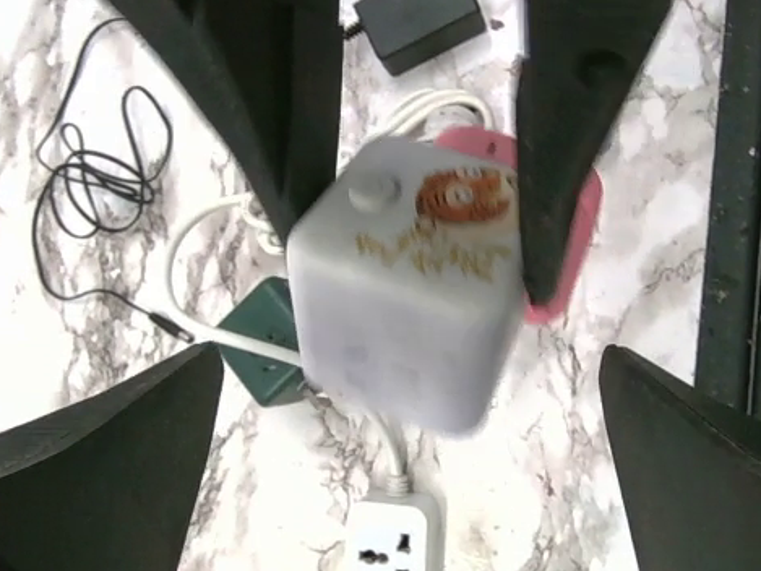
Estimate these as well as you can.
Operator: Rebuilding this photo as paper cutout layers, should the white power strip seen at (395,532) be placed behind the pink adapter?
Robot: yes
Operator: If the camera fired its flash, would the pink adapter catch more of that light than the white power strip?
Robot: yes
